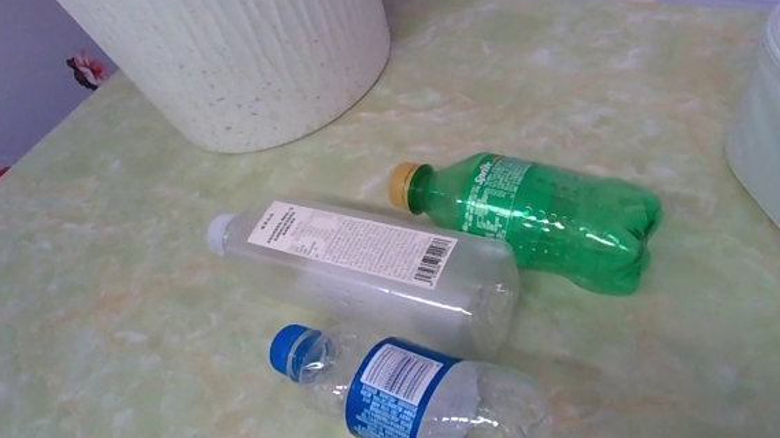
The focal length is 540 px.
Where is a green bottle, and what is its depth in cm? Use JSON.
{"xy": [583, 227], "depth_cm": 27.2}
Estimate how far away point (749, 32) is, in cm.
39.3
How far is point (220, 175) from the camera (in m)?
0.45
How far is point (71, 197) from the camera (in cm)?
48.1
